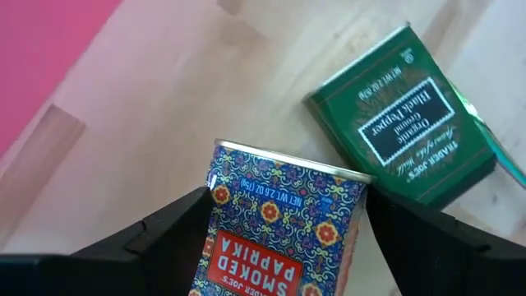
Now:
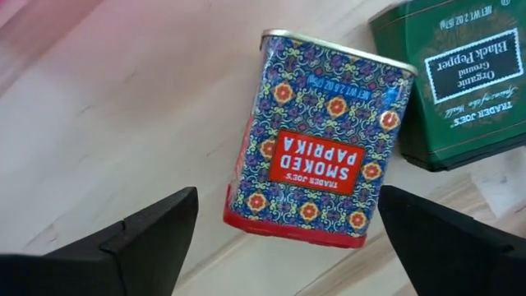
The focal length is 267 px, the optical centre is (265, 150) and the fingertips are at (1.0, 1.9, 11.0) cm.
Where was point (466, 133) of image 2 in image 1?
[426, 182]
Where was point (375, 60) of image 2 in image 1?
[299, 165]
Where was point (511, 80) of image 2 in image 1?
[447, 122]
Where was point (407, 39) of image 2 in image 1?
[334, 117]
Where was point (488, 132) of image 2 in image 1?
[447, 175]
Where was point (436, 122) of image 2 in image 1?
[392, 182]
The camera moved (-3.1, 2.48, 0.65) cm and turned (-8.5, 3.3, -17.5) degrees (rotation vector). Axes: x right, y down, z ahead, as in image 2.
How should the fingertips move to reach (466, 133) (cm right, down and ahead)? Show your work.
In image 1: (426, 182)
Lens distortion: small
Corrected for the turn = (426, 182) rotated by (8.5, -3.3, 17.5) degrees = (393, 185)
Disparity in x = 393 - 466 = -73 px
Pixels from centre = 393 - 265 = 128 px
Depth = (focal length * move right - pixels from centre * move ahead) / disparity = (267 * (-3.1) - 128 * 0.65) / (-73) = (-827.7 - 83.2) / (-73) = -910.9 / (-73) = 12.5 cm
Right of the camera = (x - centre x) * depth / focal length = (466 - 265) * 12.5 / 267 = 9.4 cm
Down from the camera = (y - centre y) * depth / focal length = (133 - 150) * 12.5 / 267 = -0.8 cm
From the fingertips = (right, down, depth) - fingertips = (9.4, -0.8, 12.5) - (1.0, 1.9, 11.0) = (8.4, -2.7, 1.5) cm
If I closed now, would that point be between the fingertips? no
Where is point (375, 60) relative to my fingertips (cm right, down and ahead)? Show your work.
In image 1: (299, 165)
Lens distortion: small
Corrected for the turn = (299, 165) rotated by (8.5, -3.3, 17.5) degrees = (284, 133)
Disparity in x = 284 - 375 = -91 px
Pixels from centre = 284 - 265 = 19 px
Depth = (focal length * move right - pixels from centre * move ahead) / disparity = (267 * (-3.1) - 19 * 0.65) / (-91) = (-827.7 - 12.35) / (-91) = -840.05 / (-91) = 9.2 cm
Right of the camera = (x - centre x) * depth / focal length = (375 - 265) * 9.2 / 267 = 3.8 cm
Down from the camera = (y - centre y) * depth / focal length = (60 - 150) * 9.2 / 267 = -3.1 cm
From the fingertips = (right, down, depth) - fingertips = (3.8, -3.1, 9.2) - (1.0, 1.9, 11.0) = (2.8, -5.0, -1.8) cm
If I closed now, would that point be between the fingertips? no
